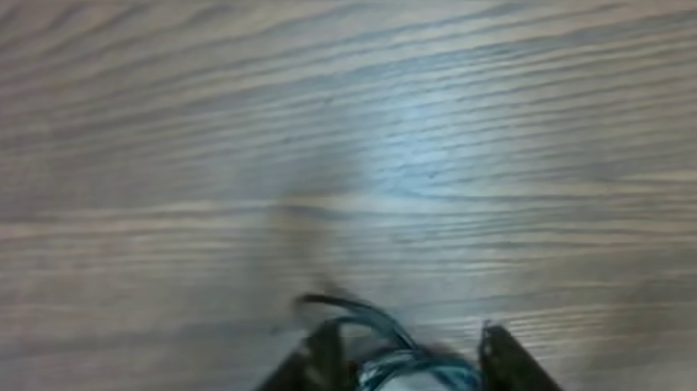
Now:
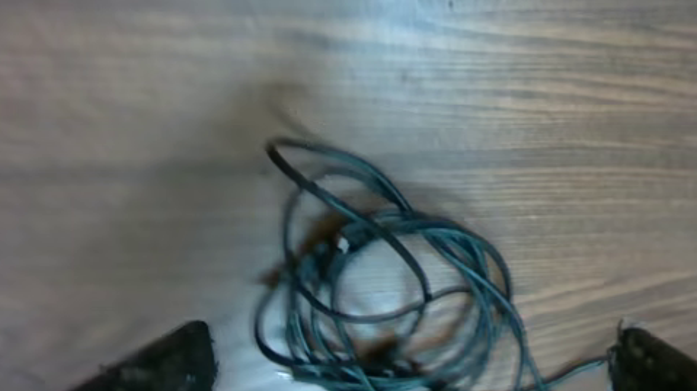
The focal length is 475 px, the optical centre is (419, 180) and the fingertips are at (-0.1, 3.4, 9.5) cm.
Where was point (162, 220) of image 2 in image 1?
[189, 379]
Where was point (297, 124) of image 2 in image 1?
[306, 284]
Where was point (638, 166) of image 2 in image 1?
[621, 302]
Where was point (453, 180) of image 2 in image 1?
[450, 325]
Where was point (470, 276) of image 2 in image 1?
out of view
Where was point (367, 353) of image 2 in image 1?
out of view
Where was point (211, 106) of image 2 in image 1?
[229, 274]
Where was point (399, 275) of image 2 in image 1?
out of view
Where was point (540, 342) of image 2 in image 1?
out of view
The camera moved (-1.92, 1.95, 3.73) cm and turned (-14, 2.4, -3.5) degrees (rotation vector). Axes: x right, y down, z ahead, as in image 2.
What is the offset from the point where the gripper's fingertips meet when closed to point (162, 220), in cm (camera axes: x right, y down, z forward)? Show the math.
Same point in image 1: (189, 379)
Lens distortion: small, but the point shifts too little to triangulate reliably
Depth by eye ≈ 25.5 cm
Right of the camera = (x - centre x) · depth / focal length = (162 - 419) · 25.5 / 475 = -13.8 cm
Down from the camera = (y - centre y) · depth / focal length = (220 - 180) · 25.5 / 475 = 2.1 cm
From the fingertips = (right, down, depth) - fingertips = (-13.8, 2.1, 25.5) - (-0.1, 3.4, 9.5) = (-13.7, -1.3, 16.0) cm
Between the fingers? no
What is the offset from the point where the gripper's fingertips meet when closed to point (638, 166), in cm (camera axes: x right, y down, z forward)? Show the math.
Same point in image 1: (621, 302)
Lens distortion: small
Without the rotation = (621, 302) rotated by (14, -2.4, 3.5) degrees = (588, 193)
Disparity in x = 588 - 638 = -50 px
Pixels from centre = 588 - 419 = 169 px
Depth = (focal length · move right - pixels from centre · move ahead) / disparity = (475 · (-1.92) - 169 · 3.73) / (-50) = (-912 - 630.37) / (-50) = -1542.37 / (-50) = 30.8 cm
Right of the camera = (x - centre x) · depth / focal length = (638 - 419) · 30.8 / 475 = 14.2 cm
Down from the camera = (y - centre y) · depth / focal length = (166 - 180) · 30.8 / 475 = -0.9 cm
From the fingertips = (right, down, depth) - fingertips = (14.2, -0.9, 30.8) - (-0.1, 3.4, 9.5) = (14.3, -4.3, 21.3) cm
Between the fingers? no
